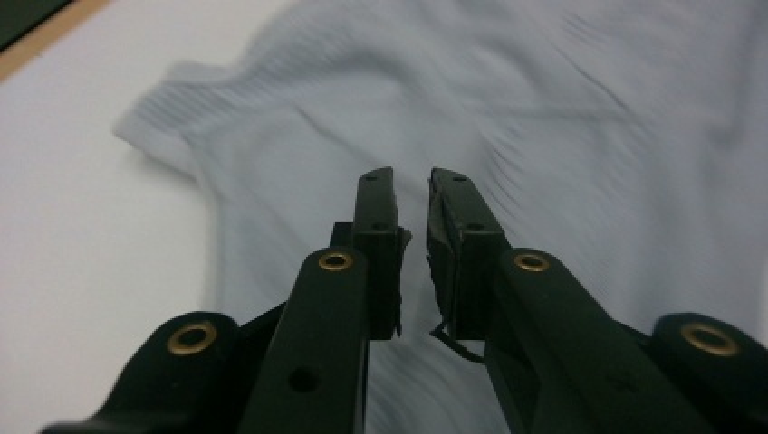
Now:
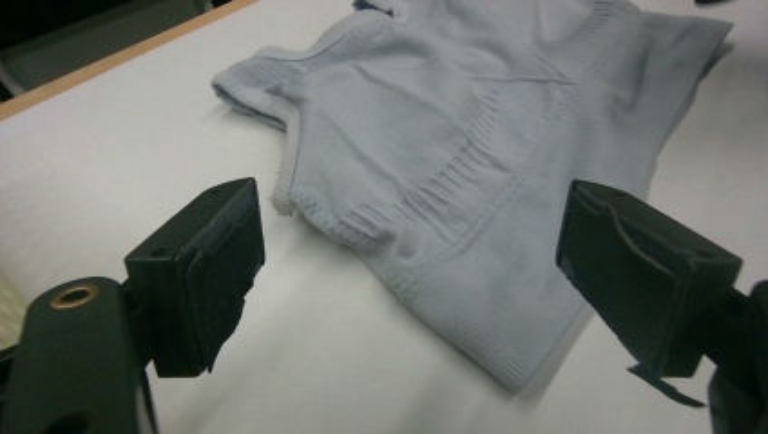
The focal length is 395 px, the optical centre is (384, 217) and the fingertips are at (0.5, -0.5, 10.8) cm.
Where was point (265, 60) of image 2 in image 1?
[179, 88]
